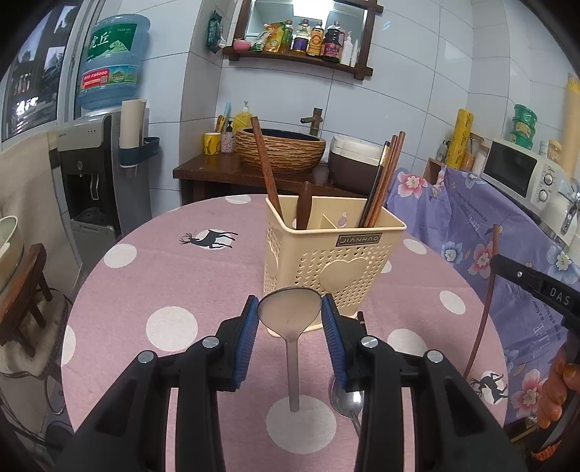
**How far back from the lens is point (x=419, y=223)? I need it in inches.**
roughly 30.0 in

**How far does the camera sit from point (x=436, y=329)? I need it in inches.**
roughly 11.5 in

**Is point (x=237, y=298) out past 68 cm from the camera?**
no

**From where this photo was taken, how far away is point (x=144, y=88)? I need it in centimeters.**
roughly 58.7 cm

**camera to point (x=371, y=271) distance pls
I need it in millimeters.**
roughly 242 mm

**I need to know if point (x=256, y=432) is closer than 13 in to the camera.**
yes

